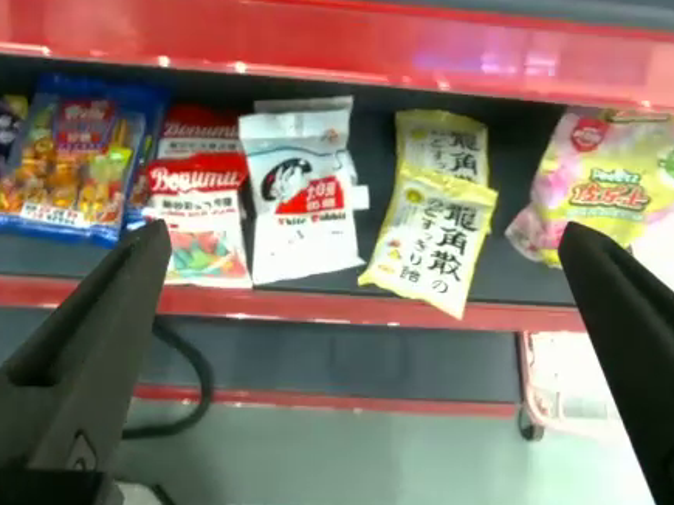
Report the point-to-point distance between the surface at (x=168, y=154) and the surface at (x=326, y=27). Report lengths in cm.
=> Around 46.9 centimetres.
Report the point-to-point distance between the surface at (x=552, y=493) and the surface at (x=219, y=409). Report lengths in cm.
=> Around 69.4 centimetres.
Report the point-to-point distance between the surface at (x=429, y=377) and the surface at (x=247, y=254). Report lengths in cm.
=> Around 52.1 centimetres.
the depth at the surface at (x=450, y=195)? Report lengths in cm.
=> Roughly 68.8 centimetres from the viewpoint.
What's the distance to the surface at (x=552, y=493) from the camera position? Report lengths in cm.
=> 104.6 centimetres.
What's the camera's distance to the surface at (x=429, y=377)? Report lengths in cm.
=> It's 99.8 centimetres away.
